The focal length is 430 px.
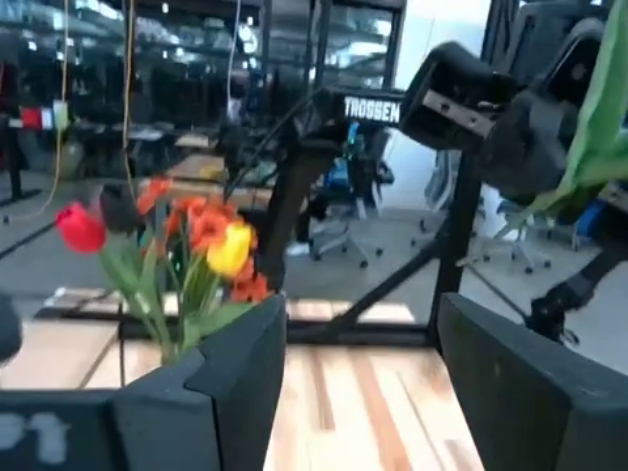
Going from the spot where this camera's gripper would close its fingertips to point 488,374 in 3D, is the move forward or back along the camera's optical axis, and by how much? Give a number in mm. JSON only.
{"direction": "back", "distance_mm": 29}

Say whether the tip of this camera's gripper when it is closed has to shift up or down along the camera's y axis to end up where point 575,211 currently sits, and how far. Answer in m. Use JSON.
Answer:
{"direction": "up", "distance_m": 0.035}

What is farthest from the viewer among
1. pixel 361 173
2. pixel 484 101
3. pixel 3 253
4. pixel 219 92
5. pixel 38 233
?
pixel 219 92

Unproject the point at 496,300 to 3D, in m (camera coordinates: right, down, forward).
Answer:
(1.351, 0.479, 3.078)

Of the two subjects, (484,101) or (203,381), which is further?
(484,101)

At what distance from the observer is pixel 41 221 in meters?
3.603

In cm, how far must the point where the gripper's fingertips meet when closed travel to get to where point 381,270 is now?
327.9

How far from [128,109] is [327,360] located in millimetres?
3930

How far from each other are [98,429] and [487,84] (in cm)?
29.0

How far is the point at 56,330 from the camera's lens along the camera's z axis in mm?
498

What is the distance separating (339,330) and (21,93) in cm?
450.6

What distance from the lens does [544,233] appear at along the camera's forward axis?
14.293ft

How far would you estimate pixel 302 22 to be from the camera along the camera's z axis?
144.25 inches

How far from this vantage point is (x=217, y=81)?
3.897 meters

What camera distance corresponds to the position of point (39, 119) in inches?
154.13

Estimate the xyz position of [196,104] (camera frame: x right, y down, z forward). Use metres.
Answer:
(-1.082, -1.218, 3.968)

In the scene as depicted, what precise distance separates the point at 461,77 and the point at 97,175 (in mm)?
4415

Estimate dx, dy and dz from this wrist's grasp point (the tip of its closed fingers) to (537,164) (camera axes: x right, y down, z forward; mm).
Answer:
(110, -60, 122)

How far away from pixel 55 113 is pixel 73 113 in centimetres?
16.4

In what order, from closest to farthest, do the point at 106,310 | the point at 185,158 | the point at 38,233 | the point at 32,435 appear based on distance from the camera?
1. the point at 32,435
2. the point at 106,310
3. the point at 185,158
4. the point at 38,233

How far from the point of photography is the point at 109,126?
4.013m

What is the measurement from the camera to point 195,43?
384.3cm

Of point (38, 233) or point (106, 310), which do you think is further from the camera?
point (38, 233)

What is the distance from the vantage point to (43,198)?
4155 millimetres

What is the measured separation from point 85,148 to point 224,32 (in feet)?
5.549

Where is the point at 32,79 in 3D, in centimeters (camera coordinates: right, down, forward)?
(-259.6, -144.1, 397.0)

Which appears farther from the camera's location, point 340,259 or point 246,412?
point 340,259
